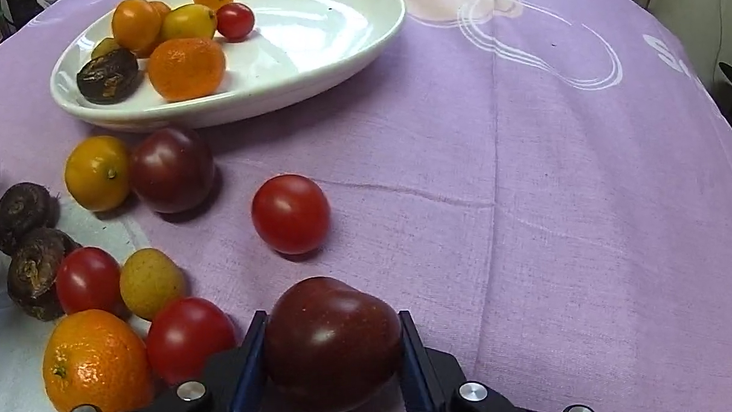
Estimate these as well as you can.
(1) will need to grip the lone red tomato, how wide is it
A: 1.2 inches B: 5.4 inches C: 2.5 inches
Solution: A
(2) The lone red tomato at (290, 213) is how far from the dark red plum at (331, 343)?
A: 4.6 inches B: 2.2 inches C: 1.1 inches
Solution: B
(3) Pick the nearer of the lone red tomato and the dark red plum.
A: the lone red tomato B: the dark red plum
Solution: B
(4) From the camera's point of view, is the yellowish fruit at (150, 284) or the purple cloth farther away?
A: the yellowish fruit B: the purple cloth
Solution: B
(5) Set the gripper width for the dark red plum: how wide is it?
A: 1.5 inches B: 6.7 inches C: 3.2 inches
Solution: A
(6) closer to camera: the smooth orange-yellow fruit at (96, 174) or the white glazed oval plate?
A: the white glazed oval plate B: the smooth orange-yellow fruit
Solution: B
